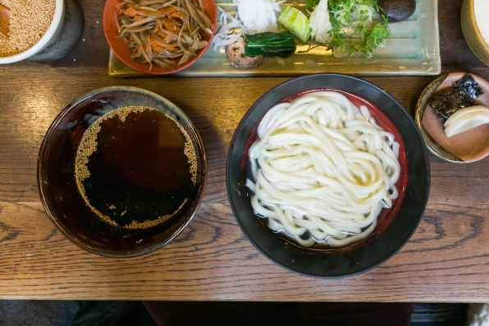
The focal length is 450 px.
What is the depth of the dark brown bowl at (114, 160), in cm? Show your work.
Edge pixels: (36, 171), (207, 171)
Real span ~ 16.3 cm
Apparent span = 207 - 36 = 171 px
Distance = focal length * real span / apparent span = 450 * 16.3 / 171 = 42.9 cm
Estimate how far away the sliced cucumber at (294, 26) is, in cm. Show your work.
Edge pixels: (280, 12), (310, 36)
Real span ~ 4.0 cm
Apparent span = sqrt((310 - 280)**2 + (36 - 12)**2) = 38 px
Distance = focal length * real span / apparent span = 450 * 4.0 / 38 = 47.4 cm
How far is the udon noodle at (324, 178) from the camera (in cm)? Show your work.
Edge pixels: (246, 179), (399, 178)
Real span ~ 14.7 cm
Apparent span = sqrt((399 - 246)**2 + (179 - 178)**2) = 153 px
Distance = focal length * real span / apparent span = 450 * 14.7 / 153 = 43.2 cm
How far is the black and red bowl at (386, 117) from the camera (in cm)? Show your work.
Edge pixels: (226, 175), (430, 175)
Real span ~ 18.9 cm
Apparent span = 430 - 226 = 204 px
Distance = focal length * real span / apparent span = 450 * 18.9 / 204 = 41.7 cm
